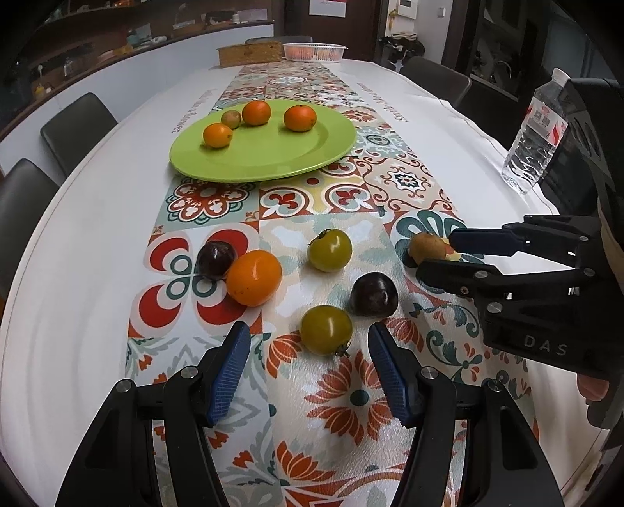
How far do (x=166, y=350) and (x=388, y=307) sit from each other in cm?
13.8

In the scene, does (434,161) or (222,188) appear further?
(434,161)

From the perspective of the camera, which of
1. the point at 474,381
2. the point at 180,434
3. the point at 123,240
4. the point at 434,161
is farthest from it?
the point at 434,161

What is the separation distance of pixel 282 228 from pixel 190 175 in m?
0.103

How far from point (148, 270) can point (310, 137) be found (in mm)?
225

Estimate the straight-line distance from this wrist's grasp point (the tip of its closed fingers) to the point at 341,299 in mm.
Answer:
31

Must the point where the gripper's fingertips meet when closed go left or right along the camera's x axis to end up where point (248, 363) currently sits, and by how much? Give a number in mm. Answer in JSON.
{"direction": "left", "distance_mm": 34}

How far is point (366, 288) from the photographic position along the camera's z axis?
0.132 m

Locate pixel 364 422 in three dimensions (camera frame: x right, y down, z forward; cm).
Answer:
(3.0, 8.6, 10.8)

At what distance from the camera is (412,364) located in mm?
82

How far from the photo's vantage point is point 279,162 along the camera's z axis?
0.729ft

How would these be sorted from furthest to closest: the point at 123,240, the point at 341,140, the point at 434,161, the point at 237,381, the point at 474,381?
the point at 434,161 → the point at 341,140 → the point at 123,240 → the point at 474,381 → the point at 237,381

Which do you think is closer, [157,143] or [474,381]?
[474,381]

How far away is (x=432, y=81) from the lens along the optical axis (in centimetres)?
52.9

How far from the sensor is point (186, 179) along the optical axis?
0.719 feet

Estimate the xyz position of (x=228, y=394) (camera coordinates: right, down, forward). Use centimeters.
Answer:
(-3.2, 5.2, 8.2)

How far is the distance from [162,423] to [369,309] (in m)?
0.142

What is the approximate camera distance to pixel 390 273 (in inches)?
6.37

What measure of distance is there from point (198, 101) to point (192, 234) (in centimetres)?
41.3

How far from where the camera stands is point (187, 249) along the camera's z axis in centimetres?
16.8

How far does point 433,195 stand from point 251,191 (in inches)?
7.11

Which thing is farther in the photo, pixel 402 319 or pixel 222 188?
pixel 222 188

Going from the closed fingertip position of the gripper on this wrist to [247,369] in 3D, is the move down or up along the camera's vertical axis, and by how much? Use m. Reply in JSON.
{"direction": "down", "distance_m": 0.024}

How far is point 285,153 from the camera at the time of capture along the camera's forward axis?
9.25 inches

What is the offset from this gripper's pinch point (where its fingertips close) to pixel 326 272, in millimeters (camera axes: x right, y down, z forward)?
(11, -30, 21)

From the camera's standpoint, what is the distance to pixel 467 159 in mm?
280

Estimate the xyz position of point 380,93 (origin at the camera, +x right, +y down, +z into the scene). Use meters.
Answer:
(0.166, -0.401, 0.436)
